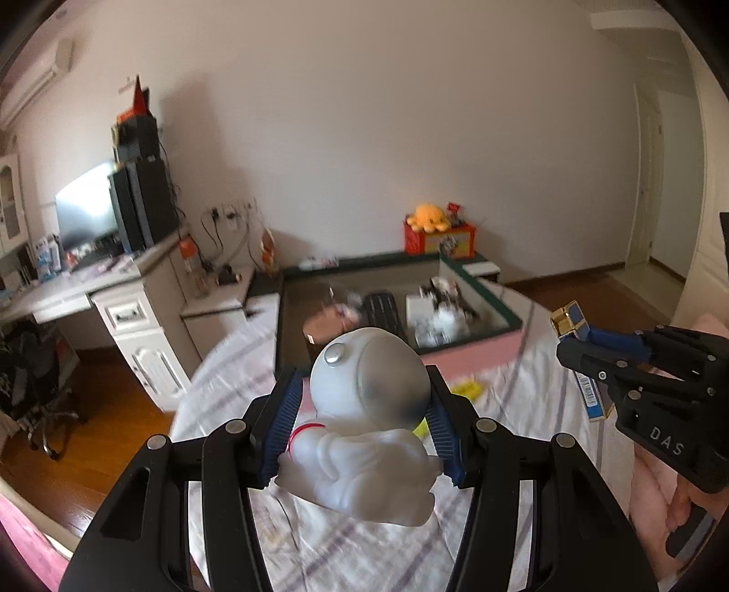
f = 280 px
**Question:** How long would a straight line from the point at x=187, y=138 to the point at x=267, y=437 be, in meters?
**Answer:** 1.435

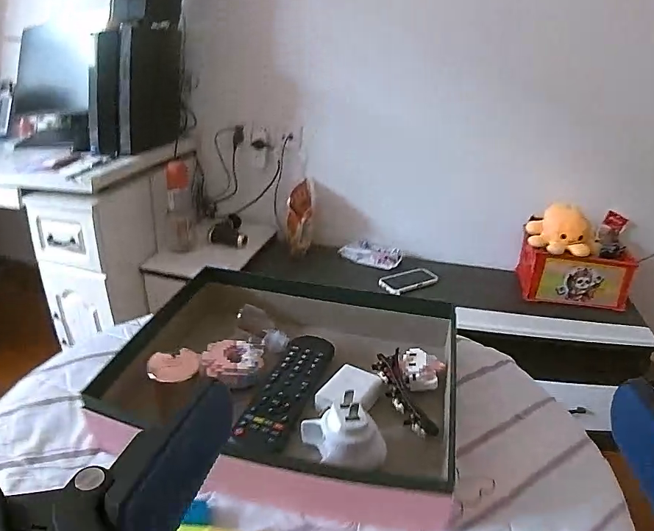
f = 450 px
**Question:** How long would a straight line from the point at x=438, y=365 to the point at x=254, y=499 be, in meters?
**Answer:** 0.202

